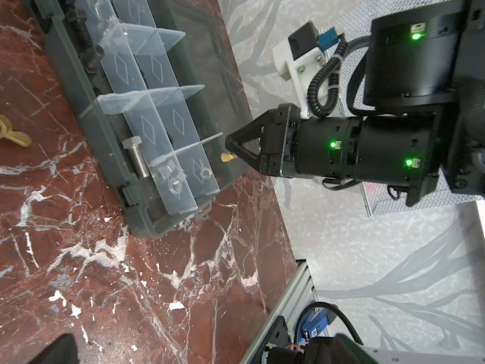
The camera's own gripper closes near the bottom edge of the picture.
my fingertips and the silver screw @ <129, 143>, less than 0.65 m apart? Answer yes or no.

Yes.

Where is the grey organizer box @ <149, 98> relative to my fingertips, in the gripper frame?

Left by 0.062 m, up by 0.062 m, forward by 0.254 m.

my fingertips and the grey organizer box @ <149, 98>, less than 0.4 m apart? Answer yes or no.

Yes.

